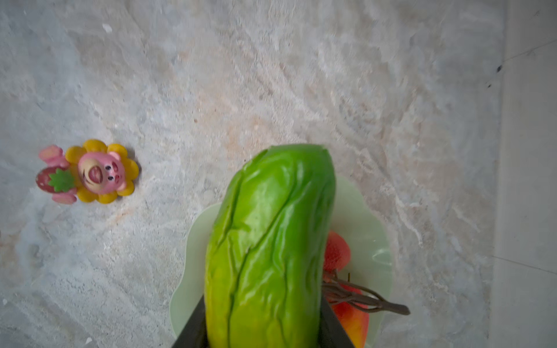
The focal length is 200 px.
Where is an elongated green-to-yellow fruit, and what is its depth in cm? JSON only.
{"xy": [265, 249], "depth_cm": 5.9}
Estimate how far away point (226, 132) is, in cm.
23.5
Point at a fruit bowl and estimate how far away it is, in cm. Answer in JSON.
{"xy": [354, 225], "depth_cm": 22.8}
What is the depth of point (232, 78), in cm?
23.6
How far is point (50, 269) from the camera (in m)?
0.199
